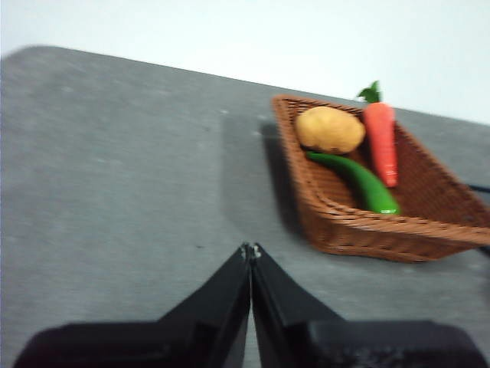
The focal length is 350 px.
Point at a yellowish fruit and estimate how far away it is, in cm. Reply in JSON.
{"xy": [325, 129], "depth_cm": 45.9}
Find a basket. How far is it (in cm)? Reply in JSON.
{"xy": [434, 234], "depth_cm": 28.8}
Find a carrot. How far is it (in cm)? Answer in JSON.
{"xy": [378, 114], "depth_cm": 49.3}
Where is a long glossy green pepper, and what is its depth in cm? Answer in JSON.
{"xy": [377, 197], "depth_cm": 36.0}
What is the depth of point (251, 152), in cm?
47.2
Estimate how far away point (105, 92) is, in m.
0.535
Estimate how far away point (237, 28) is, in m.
0.688
